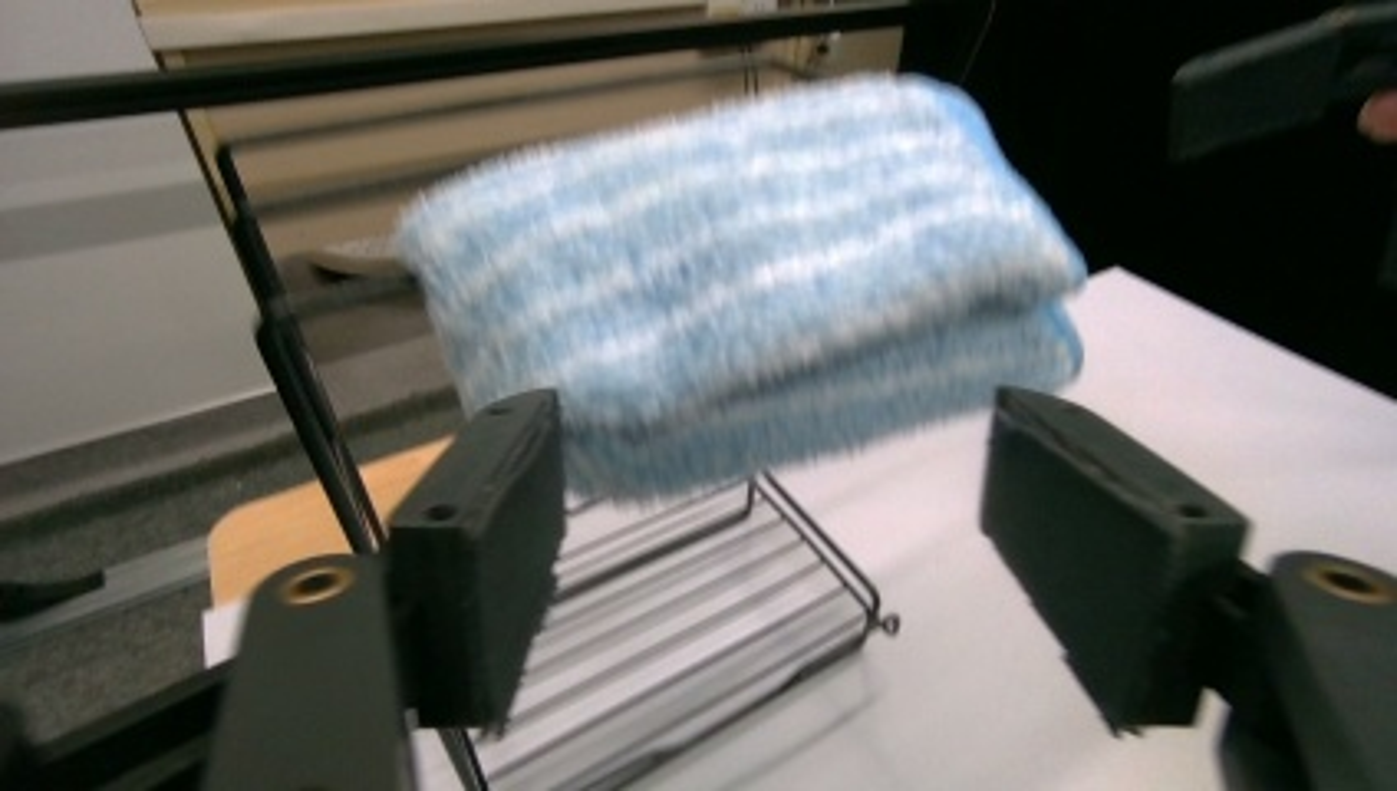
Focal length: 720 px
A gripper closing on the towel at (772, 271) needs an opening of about 8.0 cm.
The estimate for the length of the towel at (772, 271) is 13.0 cm.
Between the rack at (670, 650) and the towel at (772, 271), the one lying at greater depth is the rack.
